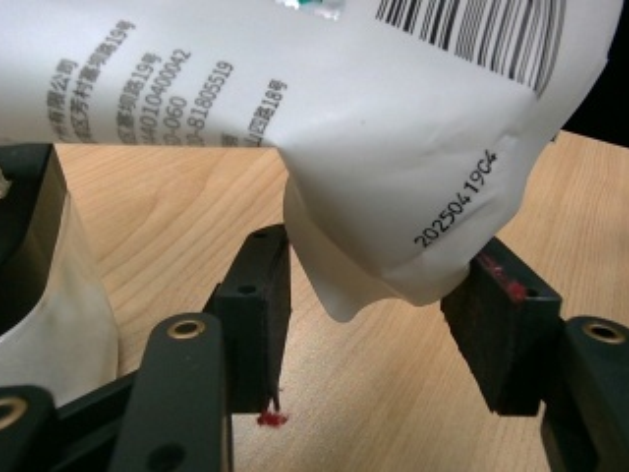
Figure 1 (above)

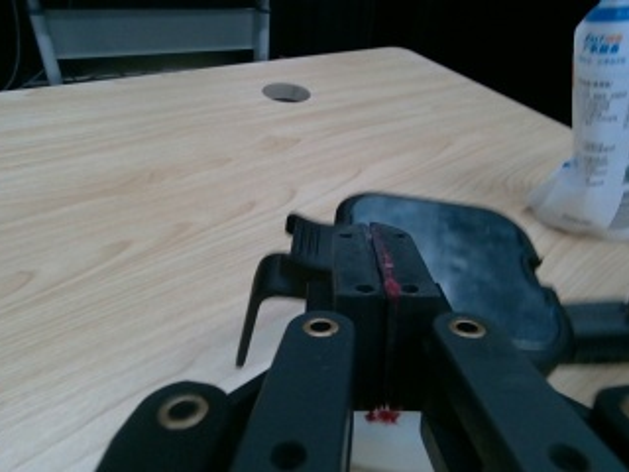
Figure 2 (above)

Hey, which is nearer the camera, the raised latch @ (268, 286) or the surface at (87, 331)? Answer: The raised latch @ (268, 286) is the nearer one.
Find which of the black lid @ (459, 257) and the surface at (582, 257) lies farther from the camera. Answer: The surface at (582, 257), it's more distant.
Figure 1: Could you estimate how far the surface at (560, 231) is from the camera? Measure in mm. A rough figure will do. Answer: Maybe 242 mm.
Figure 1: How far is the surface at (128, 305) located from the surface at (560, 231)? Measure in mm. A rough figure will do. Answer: The distance is about 232 mm.
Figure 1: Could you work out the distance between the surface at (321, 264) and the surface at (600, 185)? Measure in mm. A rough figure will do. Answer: It's about 288 mm.
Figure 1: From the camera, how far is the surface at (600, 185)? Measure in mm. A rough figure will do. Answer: Approximately 289 mm.
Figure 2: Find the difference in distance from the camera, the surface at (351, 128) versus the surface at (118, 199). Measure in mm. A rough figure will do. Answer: Close to 116 mm.
